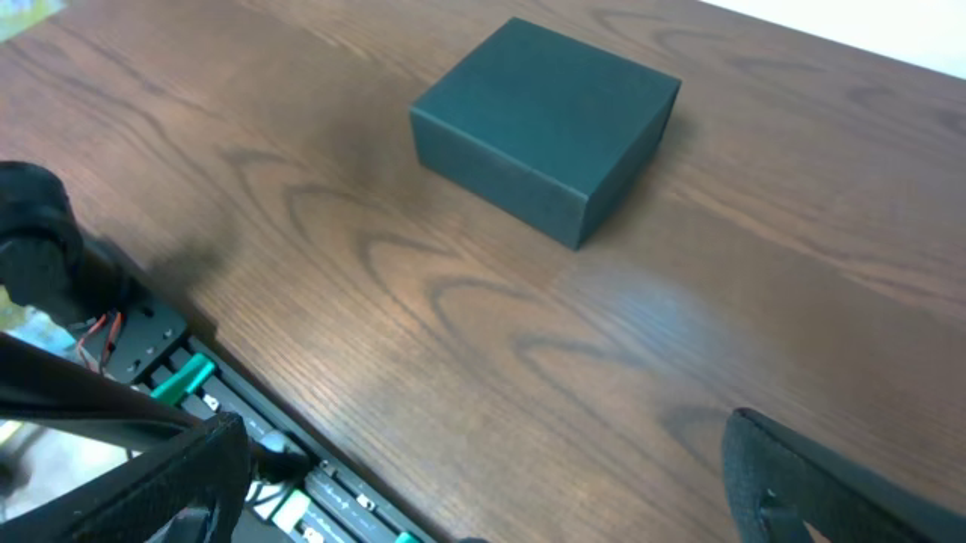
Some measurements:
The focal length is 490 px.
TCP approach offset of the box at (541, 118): 40.0 cm
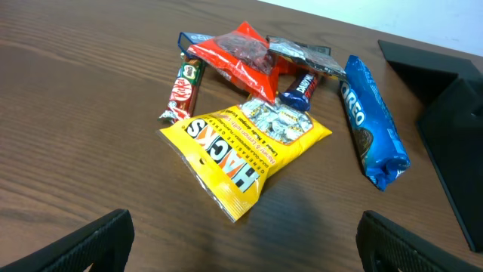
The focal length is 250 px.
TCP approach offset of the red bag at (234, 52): 23.1 cm
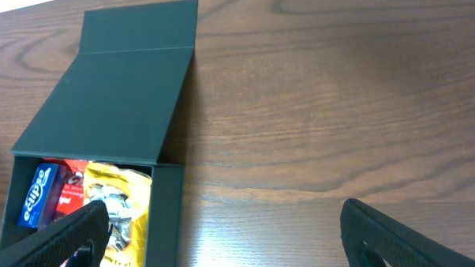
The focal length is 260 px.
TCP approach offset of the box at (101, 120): 21.7 cm
